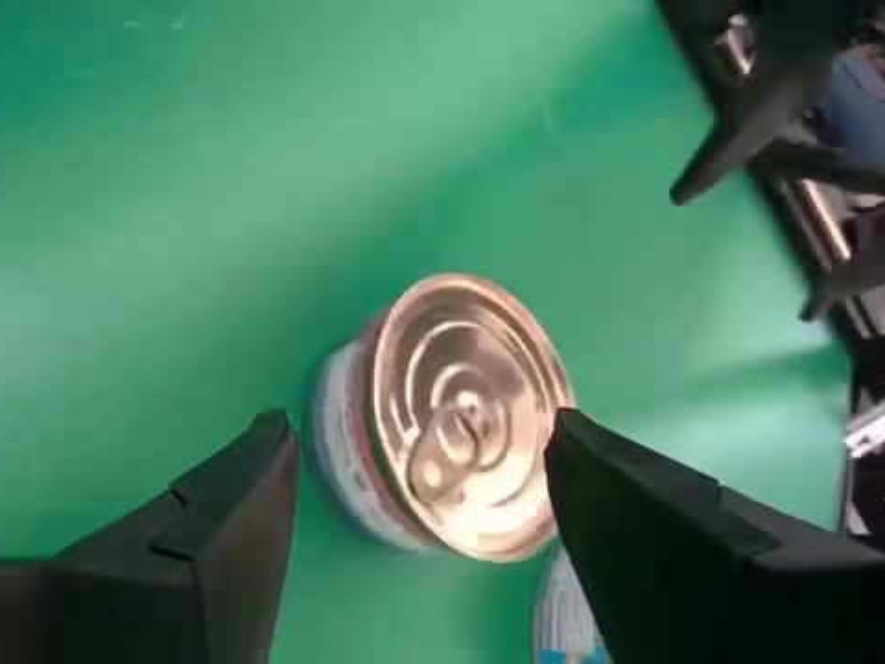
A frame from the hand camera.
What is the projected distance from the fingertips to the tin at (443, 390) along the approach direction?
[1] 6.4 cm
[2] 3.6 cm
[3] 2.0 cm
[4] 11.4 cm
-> 1
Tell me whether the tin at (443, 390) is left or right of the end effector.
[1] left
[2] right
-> 2
